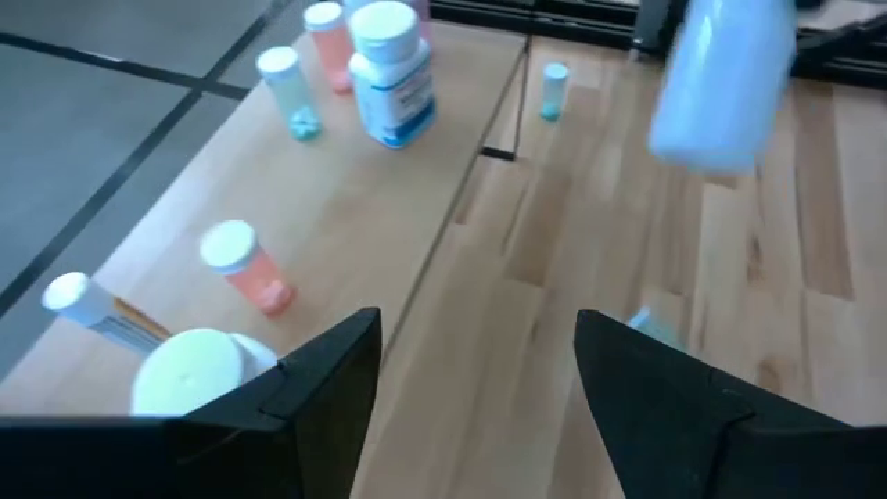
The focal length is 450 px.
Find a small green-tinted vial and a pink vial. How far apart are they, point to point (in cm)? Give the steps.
Small green-tinted vial: pixel (288, 92), depth ≈ 30.2 cm
Pink vial: pixel (329, 39), depth ≈ 32.0 cm
Offset across the image ≈ 5.0 cm
Depth offset = 32.0 - 30.2 = 1.8 cm
Total distance = √(offset across the image² + depth offset²) = √(5.0² + 1.8²) = 5.3 cm
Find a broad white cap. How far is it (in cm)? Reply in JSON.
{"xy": [201, 373], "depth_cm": 15.9}
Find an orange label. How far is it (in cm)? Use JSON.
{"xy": [140, 316], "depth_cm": 22.6}
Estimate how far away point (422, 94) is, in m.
0.304
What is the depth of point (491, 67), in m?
0.362
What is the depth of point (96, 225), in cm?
153.9
